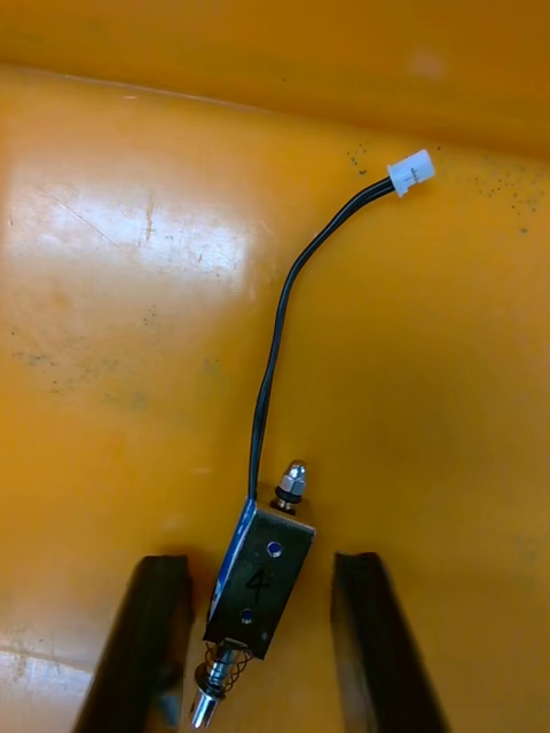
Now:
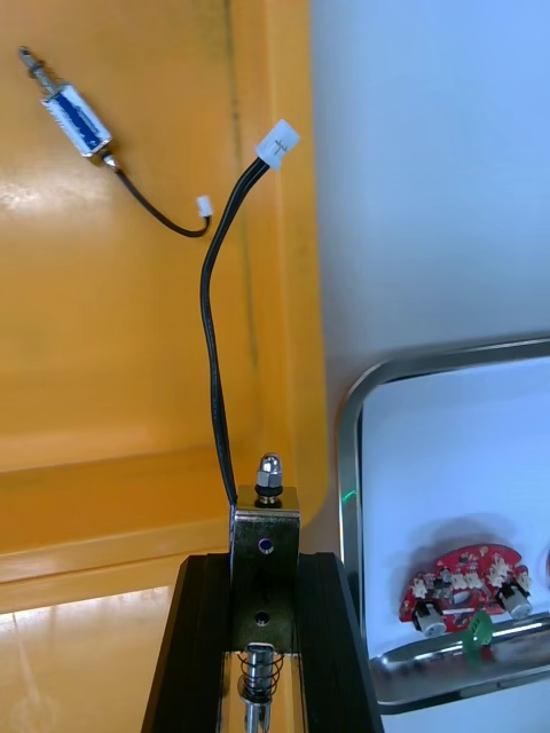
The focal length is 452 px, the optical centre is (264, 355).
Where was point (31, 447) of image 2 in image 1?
out of view
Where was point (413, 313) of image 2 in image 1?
out of view
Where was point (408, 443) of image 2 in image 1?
out of view
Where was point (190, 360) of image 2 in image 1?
out of view
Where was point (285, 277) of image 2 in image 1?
out of view
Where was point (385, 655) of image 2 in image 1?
out of view
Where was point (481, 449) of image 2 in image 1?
out of view
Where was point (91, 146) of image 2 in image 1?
out of view
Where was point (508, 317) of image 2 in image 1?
out of view
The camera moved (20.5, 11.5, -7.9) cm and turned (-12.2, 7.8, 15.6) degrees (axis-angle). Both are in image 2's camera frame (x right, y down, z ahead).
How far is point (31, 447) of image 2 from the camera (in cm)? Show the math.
Same point in image 1: out of view, so can't triangulate
Estimated depth ≈ 24.4 cm
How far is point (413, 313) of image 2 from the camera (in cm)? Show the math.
Same point in image 1: out of view, so can't triangulate
Estimated depth ≈ 26.3 cm
